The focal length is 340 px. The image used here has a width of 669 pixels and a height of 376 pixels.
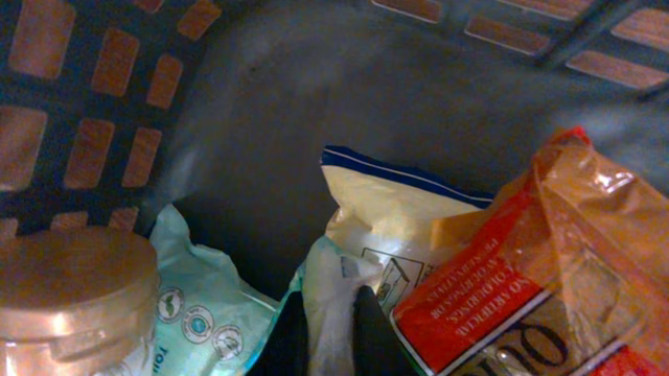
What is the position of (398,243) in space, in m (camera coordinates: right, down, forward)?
(0.022, 0.019, 0.119)

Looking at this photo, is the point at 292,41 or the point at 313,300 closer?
the point at 313,300

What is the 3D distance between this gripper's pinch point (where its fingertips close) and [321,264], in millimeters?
13

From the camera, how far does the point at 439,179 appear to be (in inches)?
5.13

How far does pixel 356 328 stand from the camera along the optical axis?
0.08 m

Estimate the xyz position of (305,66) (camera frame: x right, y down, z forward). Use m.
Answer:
(-0.013, -0.053, 0.147)

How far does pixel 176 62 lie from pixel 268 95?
4.1cm

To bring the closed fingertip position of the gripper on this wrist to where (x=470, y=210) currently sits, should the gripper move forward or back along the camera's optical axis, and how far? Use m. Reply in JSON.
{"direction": "forward", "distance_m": 0.022}

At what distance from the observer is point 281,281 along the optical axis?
15.8 cm

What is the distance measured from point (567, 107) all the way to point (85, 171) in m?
0.18

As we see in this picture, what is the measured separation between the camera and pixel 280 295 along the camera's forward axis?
0.523 feet

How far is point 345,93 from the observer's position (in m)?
0.14

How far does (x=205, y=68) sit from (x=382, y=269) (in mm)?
121

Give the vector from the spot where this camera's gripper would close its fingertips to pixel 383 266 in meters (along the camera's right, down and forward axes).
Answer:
(0.017, -0.007, 0.023)

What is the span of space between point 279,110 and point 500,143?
93 millimetres

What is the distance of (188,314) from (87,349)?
4.0 centimetres

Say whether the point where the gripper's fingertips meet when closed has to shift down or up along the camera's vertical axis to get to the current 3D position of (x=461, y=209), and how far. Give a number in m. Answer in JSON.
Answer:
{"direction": "up", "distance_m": 0.027}

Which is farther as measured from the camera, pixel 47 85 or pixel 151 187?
pixel 151 187

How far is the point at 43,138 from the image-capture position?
0.363 ft

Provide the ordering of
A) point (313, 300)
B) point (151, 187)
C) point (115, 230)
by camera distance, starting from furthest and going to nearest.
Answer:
point (151, 187)
point (115, 230)
point (313, 300)

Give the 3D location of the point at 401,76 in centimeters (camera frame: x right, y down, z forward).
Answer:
(2.7, -4.6, 13.9)

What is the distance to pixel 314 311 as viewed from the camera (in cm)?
8.4

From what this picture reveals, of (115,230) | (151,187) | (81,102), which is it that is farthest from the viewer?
(151,187)

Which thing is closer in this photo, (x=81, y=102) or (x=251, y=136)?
(x=81, y=102)

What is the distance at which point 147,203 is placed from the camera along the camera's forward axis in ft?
0.54

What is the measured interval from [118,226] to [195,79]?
7.6cm

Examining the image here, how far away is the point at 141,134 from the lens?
145 mm
